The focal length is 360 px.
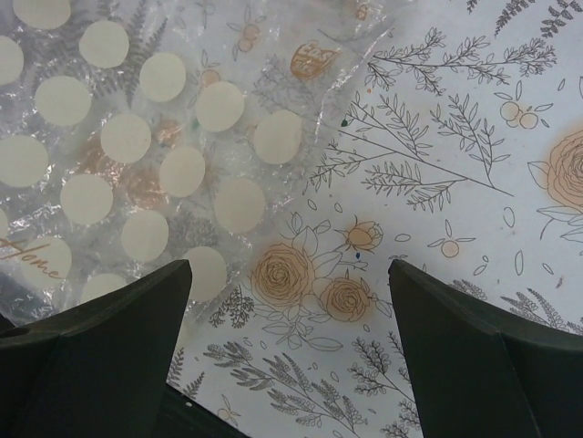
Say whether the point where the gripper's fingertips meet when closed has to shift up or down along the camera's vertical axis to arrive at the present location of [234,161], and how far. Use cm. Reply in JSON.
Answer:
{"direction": "up", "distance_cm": 5.3}

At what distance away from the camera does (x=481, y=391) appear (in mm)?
77

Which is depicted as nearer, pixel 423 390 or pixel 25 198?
pixel 423 390

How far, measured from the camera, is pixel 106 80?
0.694 feet

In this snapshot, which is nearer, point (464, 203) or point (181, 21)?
point (464, 203)

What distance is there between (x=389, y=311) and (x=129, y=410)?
0.147 m

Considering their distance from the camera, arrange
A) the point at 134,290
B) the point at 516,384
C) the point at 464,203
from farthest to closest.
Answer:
the point at 464,203
the point at 134,290
the point at 516,384

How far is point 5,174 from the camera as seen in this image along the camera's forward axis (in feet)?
0.662

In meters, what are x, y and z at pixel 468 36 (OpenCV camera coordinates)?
(0.092, -0.097, 0.184)

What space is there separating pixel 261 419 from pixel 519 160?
21.5 cm

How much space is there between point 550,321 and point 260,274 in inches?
6.31

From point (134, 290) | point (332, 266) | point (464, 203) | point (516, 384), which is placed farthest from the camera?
point (332, 266)

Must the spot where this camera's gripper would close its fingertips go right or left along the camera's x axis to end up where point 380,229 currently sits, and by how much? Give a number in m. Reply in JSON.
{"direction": "right", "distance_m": 0.052}

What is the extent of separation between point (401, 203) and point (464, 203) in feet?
0.107

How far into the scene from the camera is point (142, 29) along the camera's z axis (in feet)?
0.753

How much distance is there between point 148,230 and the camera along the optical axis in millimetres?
203

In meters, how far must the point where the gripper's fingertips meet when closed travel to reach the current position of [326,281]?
0.069

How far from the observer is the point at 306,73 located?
0.205 metres

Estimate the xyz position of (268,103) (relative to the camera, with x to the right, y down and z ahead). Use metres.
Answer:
(-0.014, -0.071, 0.213)

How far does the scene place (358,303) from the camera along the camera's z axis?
209 millimetres

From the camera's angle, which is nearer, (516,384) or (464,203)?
(516,384)

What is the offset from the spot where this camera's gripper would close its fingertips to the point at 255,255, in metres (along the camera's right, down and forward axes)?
(-0.021, 0.001, 0.073)

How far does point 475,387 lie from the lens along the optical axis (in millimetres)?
80

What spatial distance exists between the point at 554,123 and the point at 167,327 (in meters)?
0.203

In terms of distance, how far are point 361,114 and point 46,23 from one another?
19.4 cm

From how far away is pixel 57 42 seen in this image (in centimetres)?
21.1

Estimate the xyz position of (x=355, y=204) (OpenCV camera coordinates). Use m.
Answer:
(0.037, -0.010, 0.205)
